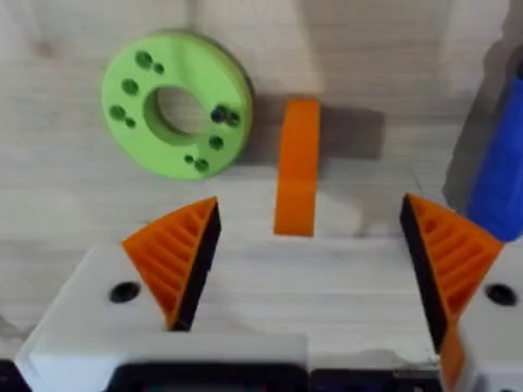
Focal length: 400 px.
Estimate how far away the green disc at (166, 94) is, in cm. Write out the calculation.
Real span ≈ 8.7 cm
Edge pixels: (120, 52), (235, 157)
Span in the image = √((235 − 120)² + (157 − 52)²) = 156 px
Depth = focal length × real span ÷ span in the image = 400 × 8.7 ÷ 156 = 22.3 cm
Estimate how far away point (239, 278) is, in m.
0.328
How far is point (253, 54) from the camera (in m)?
0.236
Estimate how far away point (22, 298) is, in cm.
35.6
